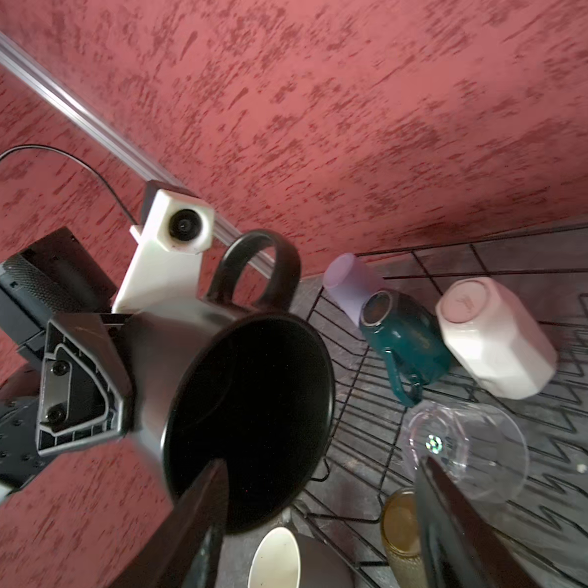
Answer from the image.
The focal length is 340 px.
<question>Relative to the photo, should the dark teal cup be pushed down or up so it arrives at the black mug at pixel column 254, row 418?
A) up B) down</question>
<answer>B</answer>
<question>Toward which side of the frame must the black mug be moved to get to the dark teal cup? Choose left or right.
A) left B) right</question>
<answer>B</answer>
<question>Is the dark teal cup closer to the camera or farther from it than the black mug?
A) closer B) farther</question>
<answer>B</answer>
